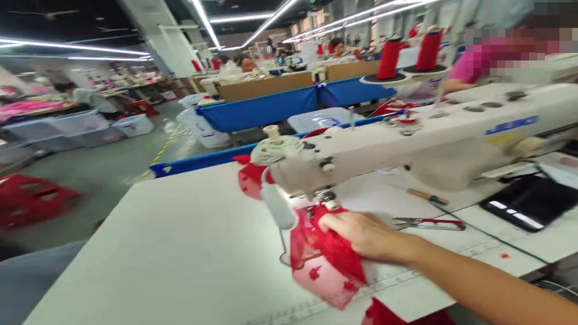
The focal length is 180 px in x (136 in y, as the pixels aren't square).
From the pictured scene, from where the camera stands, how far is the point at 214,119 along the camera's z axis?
5.088ft

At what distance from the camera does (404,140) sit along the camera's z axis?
22.4 cm

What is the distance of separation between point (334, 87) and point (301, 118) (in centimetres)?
84.0

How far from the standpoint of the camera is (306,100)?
1660 millimetres

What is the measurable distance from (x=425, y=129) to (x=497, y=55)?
1.438m

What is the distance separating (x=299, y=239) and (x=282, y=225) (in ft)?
0.509

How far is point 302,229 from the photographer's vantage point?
0.352 meters

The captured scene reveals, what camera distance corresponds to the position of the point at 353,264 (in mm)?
263

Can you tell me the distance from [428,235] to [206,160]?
0.690 metres

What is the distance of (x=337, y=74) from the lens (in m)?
1.597

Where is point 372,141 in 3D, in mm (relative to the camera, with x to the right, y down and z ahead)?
(105, -35, 221)

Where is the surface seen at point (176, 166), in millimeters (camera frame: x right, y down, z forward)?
(-410, 18, 727)

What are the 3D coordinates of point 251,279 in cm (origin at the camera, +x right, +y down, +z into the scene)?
(-5.6, 23.8, 30.5)

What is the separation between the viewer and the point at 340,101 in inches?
72.23

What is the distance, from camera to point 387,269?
266 mm

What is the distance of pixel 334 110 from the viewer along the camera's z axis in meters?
1.288

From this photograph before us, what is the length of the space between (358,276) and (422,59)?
2.120 ft
